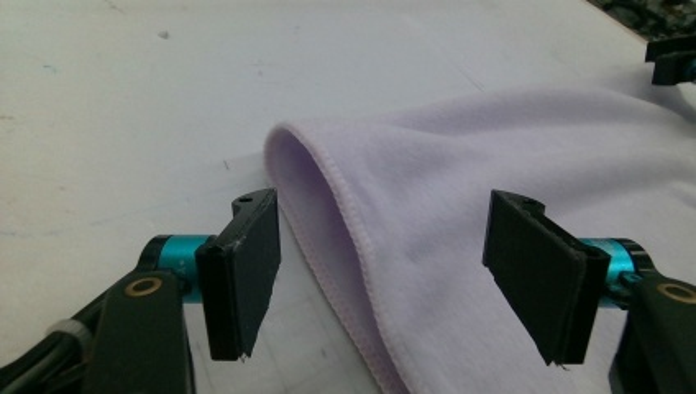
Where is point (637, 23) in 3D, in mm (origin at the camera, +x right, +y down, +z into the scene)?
(2301, -1377, 2812)

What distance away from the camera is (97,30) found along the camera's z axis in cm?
18.8

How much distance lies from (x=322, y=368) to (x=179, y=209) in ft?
0.264

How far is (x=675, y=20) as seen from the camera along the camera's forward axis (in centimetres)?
277.4

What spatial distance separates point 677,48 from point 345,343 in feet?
1.271

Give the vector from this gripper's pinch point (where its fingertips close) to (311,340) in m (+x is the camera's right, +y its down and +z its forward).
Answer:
(-0.022, 0.042, 0.009)

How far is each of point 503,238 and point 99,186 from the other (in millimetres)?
144

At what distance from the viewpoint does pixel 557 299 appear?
0.071 metres

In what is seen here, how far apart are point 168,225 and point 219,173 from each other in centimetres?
3.2

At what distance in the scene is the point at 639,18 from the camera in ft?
9.247

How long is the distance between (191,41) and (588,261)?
217 millimetres

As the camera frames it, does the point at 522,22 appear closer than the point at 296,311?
No

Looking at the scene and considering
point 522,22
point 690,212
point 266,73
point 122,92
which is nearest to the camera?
point 122,92

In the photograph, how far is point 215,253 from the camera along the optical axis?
6.7 cm

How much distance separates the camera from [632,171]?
226 mm

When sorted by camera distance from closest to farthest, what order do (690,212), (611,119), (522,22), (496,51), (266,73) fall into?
(266,73), (690,212), (611,119), (496,51), (522,22)

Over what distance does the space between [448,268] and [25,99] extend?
19.3cm

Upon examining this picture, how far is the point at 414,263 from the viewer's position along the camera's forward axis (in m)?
0.135

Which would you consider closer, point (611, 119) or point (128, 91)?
point (128, 91)

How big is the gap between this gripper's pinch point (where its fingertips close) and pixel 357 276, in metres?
0.025

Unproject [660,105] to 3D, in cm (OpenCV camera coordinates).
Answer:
(28.5, -8.3, 32.3)

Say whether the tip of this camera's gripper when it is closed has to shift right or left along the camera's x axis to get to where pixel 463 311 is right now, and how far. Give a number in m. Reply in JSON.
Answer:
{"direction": "right", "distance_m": 0.037}

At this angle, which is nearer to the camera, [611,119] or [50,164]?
[50,164]

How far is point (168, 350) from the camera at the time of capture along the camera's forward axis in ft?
0.168

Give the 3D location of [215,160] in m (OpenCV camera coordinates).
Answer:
(-0.059, -0.016, 0.158)

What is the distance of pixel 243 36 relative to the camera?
8.60 inches

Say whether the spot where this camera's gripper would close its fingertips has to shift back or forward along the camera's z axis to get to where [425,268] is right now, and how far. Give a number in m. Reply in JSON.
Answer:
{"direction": "forward", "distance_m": 0.025}
